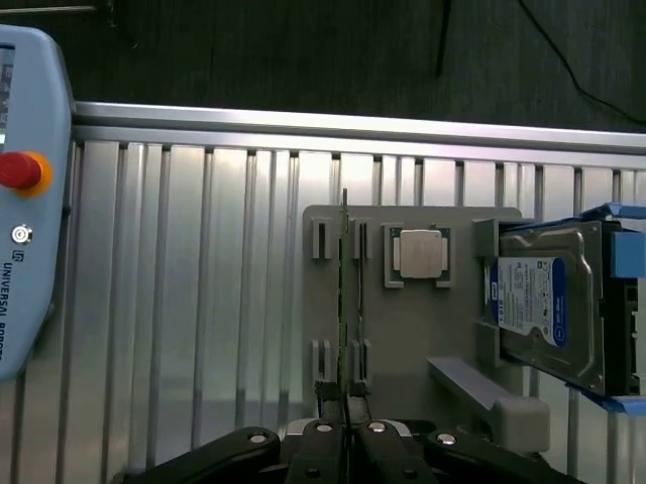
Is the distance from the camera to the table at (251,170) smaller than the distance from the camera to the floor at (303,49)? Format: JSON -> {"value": true}
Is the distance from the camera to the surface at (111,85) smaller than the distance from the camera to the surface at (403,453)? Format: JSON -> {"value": false}
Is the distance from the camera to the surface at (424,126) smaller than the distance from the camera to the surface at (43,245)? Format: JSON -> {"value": false}
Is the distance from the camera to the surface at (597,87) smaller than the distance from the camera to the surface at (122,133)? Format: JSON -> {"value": false}
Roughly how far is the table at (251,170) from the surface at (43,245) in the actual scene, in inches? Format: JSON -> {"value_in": 7.3}
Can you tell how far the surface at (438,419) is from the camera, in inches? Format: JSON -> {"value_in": 14.4}
